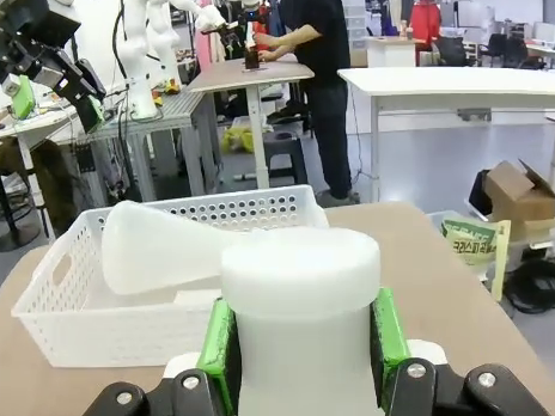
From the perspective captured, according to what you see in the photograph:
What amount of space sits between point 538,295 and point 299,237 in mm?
1881

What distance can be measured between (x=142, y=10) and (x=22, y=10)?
1650mm

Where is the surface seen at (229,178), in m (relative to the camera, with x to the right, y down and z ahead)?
(-0.345, -0.209, 3.067)

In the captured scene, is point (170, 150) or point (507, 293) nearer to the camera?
point (507, 293)

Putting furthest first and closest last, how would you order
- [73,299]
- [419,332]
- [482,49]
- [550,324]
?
[482,49]
[550,324]
[73,299]
[419,332]

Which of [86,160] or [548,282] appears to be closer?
[548,282]

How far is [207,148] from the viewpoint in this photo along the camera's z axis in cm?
263.2

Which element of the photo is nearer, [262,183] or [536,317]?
[536,317]

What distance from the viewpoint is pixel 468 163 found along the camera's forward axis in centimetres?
318.8

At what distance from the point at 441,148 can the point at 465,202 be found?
111.7 cm

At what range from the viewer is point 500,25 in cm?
568.8

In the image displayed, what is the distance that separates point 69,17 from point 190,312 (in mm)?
318

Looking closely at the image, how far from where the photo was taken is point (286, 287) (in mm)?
122

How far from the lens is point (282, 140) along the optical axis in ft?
8.490

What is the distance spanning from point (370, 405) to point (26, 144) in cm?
240.8

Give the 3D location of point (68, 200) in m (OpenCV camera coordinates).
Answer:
(-1.374, -0.059, 2.628)

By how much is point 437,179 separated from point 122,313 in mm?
2916

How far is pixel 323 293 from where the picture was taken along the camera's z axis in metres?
0.122

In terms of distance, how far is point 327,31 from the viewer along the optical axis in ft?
6.960

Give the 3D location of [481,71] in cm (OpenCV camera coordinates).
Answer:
(101.8, -69.9, 194.1)

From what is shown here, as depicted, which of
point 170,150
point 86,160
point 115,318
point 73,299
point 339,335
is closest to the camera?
point 339,335

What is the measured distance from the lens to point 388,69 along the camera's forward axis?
1981mm

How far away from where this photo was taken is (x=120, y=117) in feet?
6.590
